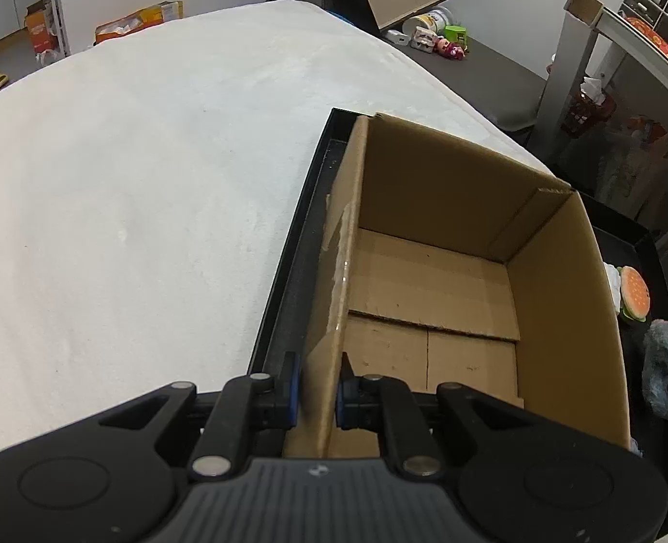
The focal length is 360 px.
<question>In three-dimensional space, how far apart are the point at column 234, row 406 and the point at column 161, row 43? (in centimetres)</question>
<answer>53.7 centimetres</answer>
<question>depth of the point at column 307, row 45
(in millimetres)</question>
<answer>436 millimetres</answer>
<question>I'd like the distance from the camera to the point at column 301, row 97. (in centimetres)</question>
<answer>35.7 centimetres</answer>
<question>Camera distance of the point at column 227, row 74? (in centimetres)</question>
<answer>36.8 centimetres</answer>
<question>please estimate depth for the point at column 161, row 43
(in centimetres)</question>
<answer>40.3 centimetres</answer>
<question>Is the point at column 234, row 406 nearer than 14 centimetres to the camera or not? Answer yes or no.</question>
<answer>yes</answer>
